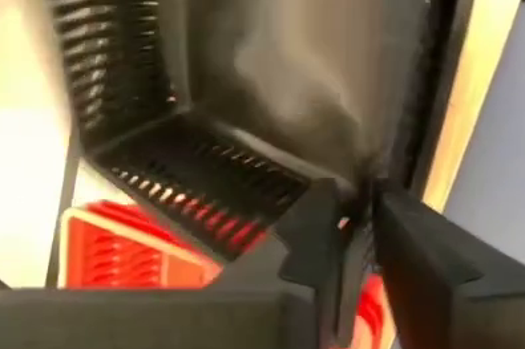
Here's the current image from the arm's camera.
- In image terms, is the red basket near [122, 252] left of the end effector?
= Yep.
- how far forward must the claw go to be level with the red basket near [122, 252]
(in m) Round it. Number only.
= 0.09
